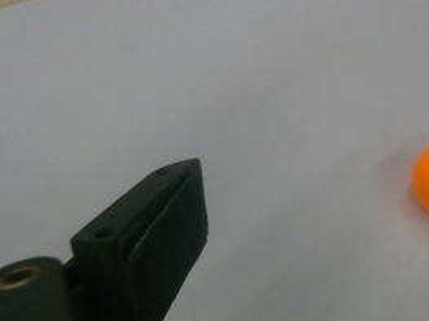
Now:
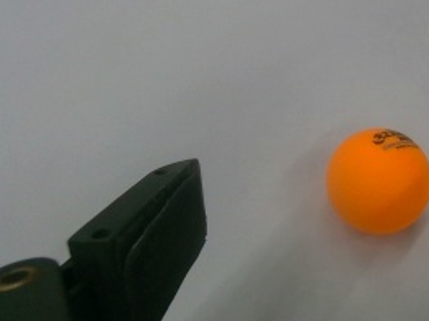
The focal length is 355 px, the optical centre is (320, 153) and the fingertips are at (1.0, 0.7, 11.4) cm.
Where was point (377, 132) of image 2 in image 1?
out of view
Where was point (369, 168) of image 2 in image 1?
out of view
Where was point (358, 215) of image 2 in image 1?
out of view
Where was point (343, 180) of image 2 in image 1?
[427, 176]
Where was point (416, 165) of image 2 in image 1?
out of view
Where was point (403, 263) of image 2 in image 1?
out of view
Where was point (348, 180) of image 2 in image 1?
out of view
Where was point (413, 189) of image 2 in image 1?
out of view
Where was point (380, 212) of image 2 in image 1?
out of view
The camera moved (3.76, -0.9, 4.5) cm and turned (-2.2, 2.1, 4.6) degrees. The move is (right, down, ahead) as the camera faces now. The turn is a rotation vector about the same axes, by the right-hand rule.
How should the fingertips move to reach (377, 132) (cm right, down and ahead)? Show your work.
In image 1: out of view, so can't triangulate
Depth ≈ 12.6 cm
Right of the camera = (x − centre x) × depth / focal length = (377 − 320) × 12.6 / 355 = 2.0 cm
Down from the camera = (y − centre y) × depth / focal length = (132 − 153) × 12.6 / 355 = -0.7 cm
From the fingertips = (right, down, depth) − fingertips = (2.0, -0.7, 12.6) − (1.0, 0.7, 11.4) = (1.0, -1.4, 1.2) cm
Would the fingertips close on that exact spot? no
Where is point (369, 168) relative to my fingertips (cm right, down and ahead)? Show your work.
In image 1: out of view, so can't triangulate
Depth ≈ 12.0 cm
Right of the camera = (x − centre x) × depth / focal length = (369 − 320) × 12.0 / 355 = 1.7 cm
Down from the camera = (y − centre y) × depth / focal length = (168 − 153) × 12.0 / 355 = 0.5 cm
From the fingertips = (right, down, depth) − fingertips = (1.7, 0.5, 12.0) − (1.0, 0.7, 11.4) = (0.7, -0.2, 0.6) cm
Would the fingertips close on that exact spot? maybe
